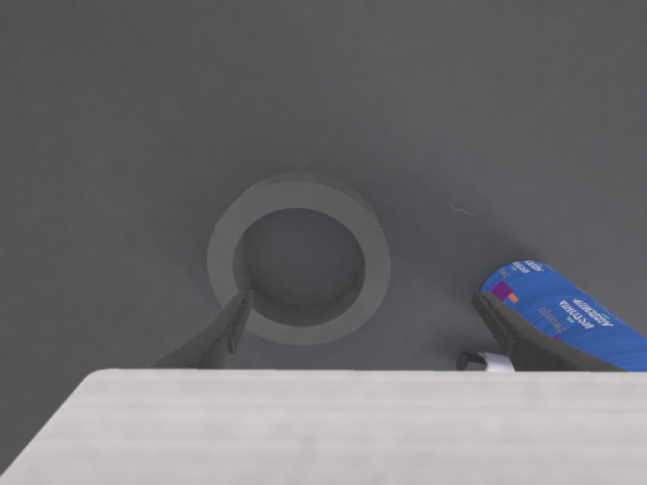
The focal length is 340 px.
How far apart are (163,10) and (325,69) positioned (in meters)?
0.083

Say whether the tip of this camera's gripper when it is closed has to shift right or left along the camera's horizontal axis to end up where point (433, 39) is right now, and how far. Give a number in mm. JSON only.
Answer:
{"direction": "right", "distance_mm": 38}

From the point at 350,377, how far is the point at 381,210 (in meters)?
0.149

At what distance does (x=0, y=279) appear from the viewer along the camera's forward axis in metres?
0.225

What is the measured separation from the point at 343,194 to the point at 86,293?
0.619 ft

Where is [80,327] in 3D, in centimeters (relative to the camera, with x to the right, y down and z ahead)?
(-17.3, 6.1, 23.9)

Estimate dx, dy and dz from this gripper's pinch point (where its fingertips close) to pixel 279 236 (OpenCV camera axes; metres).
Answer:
(-0.044, -0.026, 0.068)

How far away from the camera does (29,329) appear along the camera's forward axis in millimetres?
241

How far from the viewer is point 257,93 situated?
0.178m

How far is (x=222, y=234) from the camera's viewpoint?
0.603ft

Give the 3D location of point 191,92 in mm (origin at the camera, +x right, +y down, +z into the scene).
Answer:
(-70, -80, 179)

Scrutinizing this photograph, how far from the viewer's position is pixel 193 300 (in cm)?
22.9

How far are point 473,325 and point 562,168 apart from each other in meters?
0.113

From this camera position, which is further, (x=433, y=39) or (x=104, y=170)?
(x=104, y=170)

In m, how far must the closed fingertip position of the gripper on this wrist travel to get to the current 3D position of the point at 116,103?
0.165

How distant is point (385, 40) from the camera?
168 mm

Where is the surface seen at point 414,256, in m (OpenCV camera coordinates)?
(0.058, 0.009, 0.213)

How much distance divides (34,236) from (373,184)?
0.702ft

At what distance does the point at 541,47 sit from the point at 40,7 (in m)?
0.247

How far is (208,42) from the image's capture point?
0.556ft

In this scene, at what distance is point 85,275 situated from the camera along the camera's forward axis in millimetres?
223

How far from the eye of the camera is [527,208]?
0.200 meters

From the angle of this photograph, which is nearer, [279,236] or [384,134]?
[384,134]
